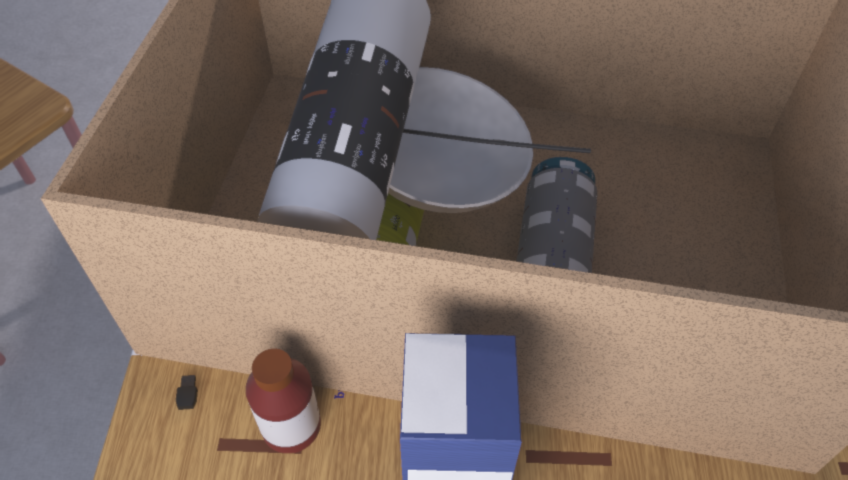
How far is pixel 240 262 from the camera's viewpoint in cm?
54.6

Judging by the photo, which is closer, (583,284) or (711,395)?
(583,284)

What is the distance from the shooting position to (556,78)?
85.9 cm

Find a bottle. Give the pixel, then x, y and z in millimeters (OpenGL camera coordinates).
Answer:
(283, 401), at (-107, -123, -585)

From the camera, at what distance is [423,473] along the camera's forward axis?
1.601ft

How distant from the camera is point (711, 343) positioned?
1.688 feet

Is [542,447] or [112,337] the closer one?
[542,447]

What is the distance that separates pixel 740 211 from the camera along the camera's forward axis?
0.80 meters

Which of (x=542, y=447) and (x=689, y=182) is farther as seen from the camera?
(x=689, y=182)

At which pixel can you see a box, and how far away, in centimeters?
(459, 407), 45.7 centimeters

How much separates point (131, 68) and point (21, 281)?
1415 mm

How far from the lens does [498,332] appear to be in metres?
0.56

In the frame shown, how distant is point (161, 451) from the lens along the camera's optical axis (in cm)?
64.9

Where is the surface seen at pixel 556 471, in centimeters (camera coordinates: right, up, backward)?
(11.0, -19.2, -63.8)

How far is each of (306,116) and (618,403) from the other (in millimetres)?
329

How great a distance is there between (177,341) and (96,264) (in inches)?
4.40

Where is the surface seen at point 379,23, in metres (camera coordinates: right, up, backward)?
(-0.036, 0.173, -0.614)

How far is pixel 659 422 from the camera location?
61.7 cm

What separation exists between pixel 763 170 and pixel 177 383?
64.4 cm
